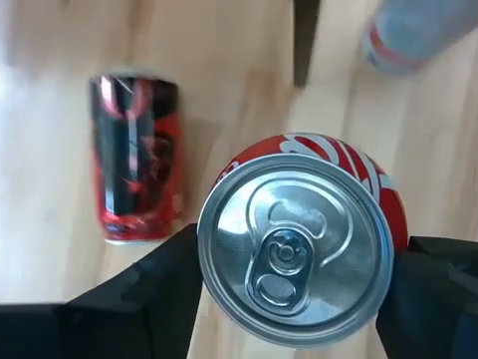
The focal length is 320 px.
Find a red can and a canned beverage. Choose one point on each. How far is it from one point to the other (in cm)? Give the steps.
Red can: at (315, 145), depth: about 8.7 cm
Canned beverage: at (302, 228), depth: about 8.3 cm
Gap across the image: about 2.2 cm
Depth gap = 8.7 - 8.3 = 0.4 cm
Total distance = sqrt(gap across the image^2 + depth gap^2) = sqrt(2.2^2 + 0.4^2) = 2.2 cm
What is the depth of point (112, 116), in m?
0.211
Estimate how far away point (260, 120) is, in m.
0.264
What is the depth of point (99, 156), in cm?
21.8
